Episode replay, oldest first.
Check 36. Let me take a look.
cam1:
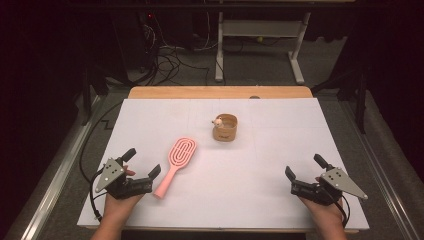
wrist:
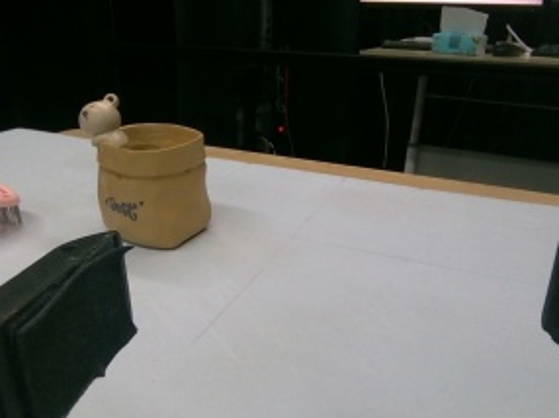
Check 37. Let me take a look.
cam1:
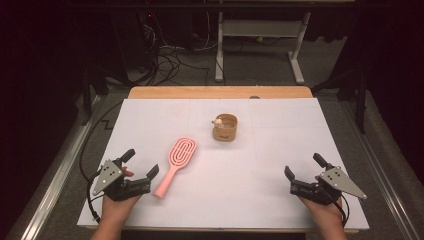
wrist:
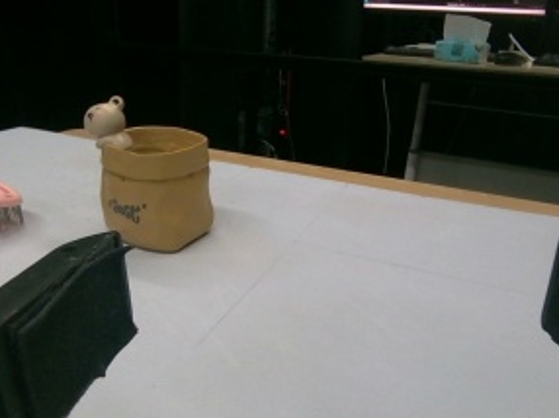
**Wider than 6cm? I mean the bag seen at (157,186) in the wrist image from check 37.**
yep

